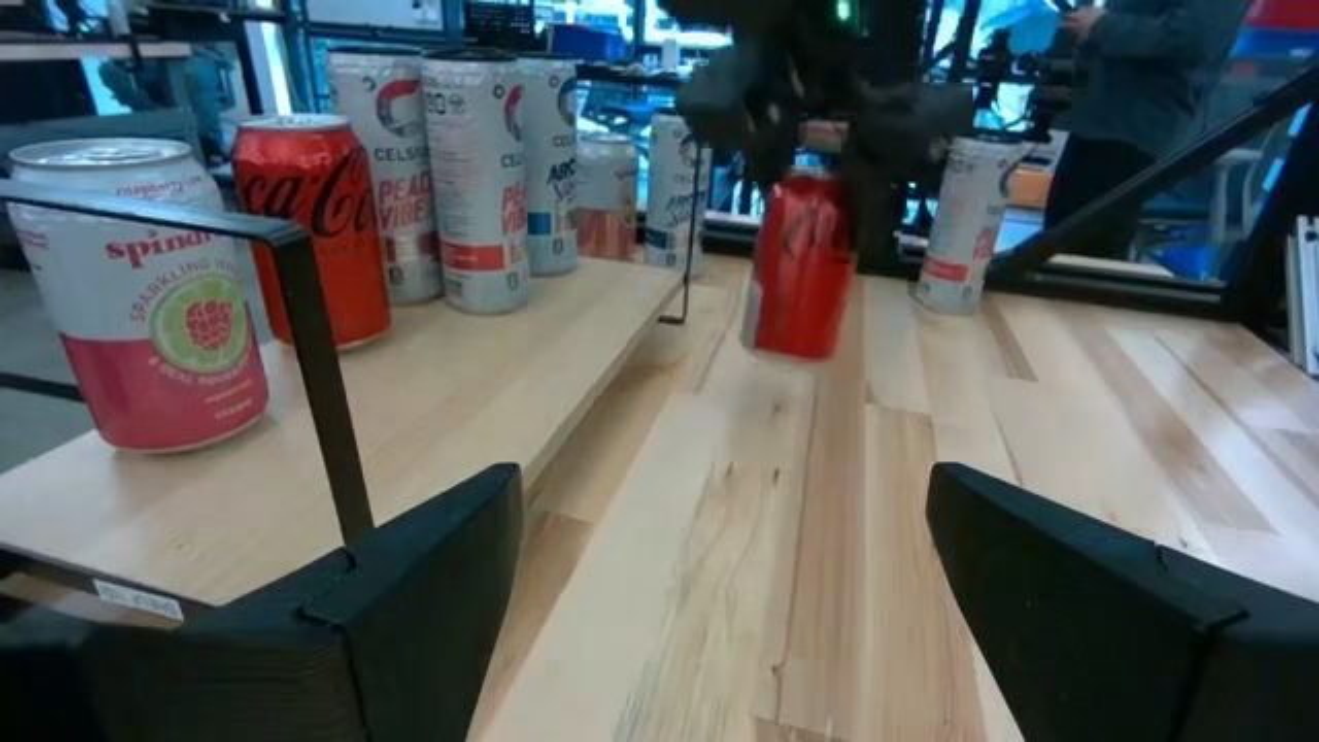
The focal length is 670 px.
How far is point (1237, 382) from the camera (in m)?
0.54
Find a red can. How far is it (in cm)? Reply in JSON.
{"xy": [804, 244], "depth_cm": 38.1}
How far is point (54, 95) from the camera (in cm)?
249.4
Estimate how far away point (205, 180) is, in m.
0.27
